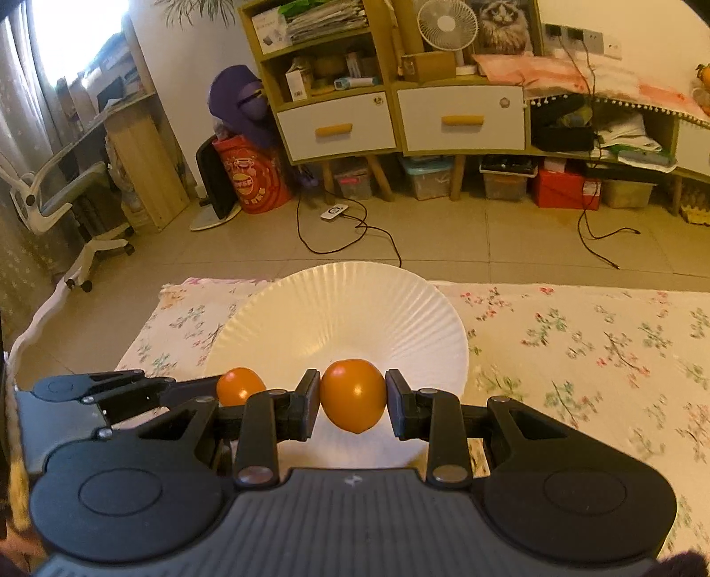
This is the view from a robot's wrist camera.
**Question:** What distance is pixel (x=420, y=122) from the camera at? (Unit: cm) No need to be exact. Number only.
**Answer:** 84

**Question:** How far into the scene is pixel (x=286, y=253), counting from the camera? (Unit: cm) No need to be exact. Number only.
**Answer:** 102

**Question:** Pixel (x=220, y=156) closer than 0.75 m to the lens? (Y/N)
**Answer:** N

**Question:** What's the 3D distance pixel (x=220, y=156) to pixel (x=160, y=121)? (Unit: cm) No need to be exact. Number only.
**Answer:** 66

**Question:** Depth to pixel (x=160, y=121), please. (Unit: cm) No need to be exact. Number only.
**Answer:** 135

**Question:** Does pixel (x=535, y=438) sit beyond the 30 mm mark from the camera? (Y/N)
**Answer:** Y

